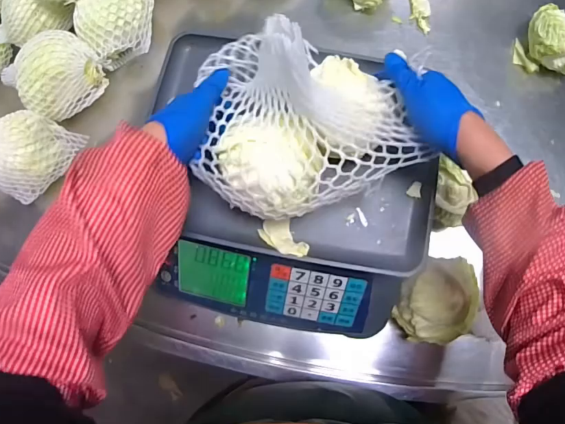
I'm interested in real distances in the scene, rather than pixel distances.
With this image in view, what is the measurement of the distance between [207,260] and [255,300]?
0.255 ft

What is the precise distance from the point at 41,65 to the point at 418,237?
1.800 feet

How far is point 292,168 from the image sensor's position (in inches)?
14.13

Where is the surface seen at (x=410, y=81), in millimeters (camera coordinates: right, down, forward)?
(116, -115, 352)

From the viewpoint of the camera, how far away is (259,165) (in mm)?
357

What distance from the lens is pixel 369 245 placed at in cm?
44.4

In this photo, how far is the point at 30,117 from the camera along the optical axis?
20.42 inches

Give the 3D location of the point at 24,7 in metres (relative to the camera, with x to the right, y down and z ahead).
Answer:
(-0.426, -0.318, 0.529)

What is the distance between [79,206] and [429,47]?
21.68 inches

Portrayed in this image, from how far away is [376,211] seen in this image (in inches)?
17.65

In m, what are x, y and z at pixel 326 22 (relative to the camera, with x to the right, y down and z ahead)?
(0.072, -0.302, 0.622)

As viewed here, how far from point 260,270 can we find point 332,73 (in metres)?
0.237

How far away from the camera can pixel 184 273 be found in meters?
0.510

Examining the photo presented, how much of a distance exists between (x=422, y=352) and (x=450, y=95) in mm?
359

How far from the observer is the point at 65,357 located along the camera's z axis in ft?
0.847

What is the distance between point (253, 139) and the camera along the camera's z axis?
1.176 ft

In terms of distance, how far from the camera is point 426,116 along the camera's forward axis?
1.130ft
